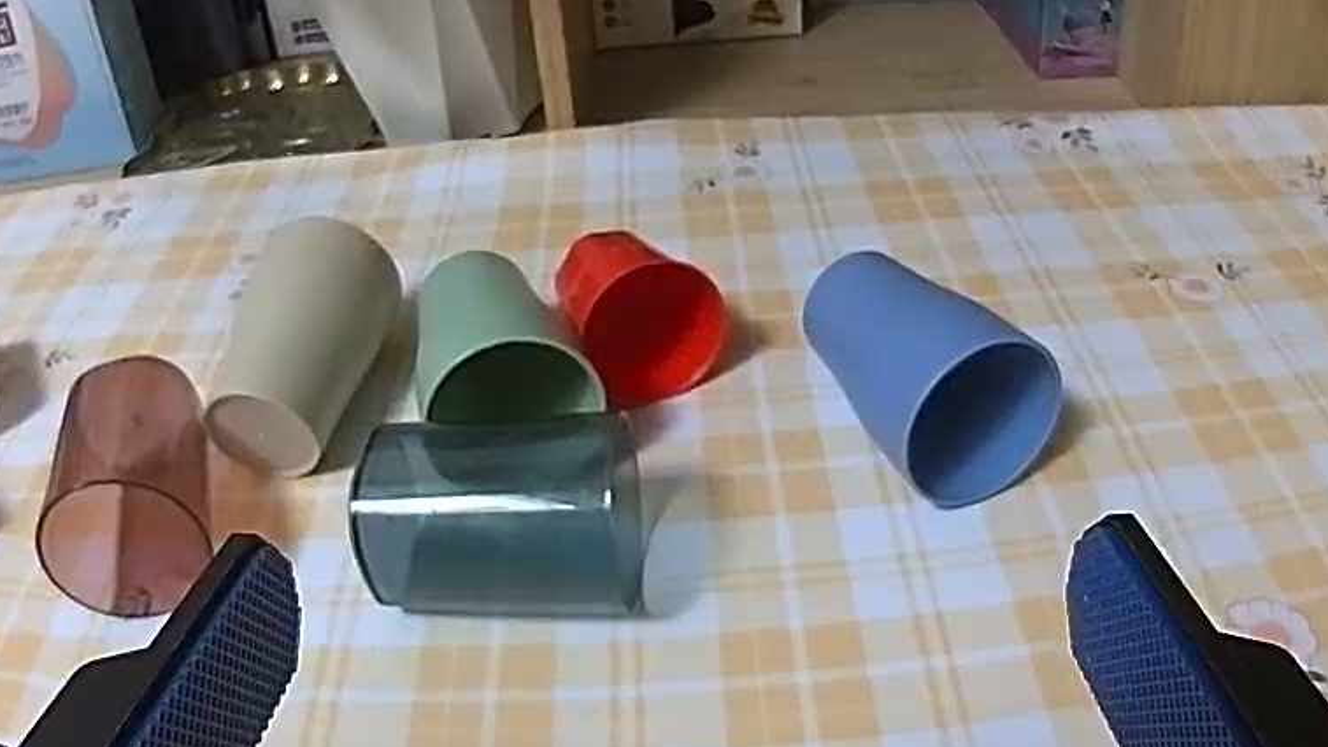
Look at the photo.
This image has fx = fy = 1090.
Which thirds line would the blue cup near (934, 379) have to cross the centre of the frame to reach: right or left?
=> Left
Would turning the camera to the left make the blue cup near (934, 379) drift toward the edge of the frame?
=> Yes
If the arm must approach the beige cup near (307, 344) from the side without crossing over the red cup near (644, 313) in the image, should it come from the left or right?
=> Left
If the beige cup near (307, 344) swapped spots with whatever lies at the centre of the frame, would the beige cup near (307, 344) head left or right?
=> Right
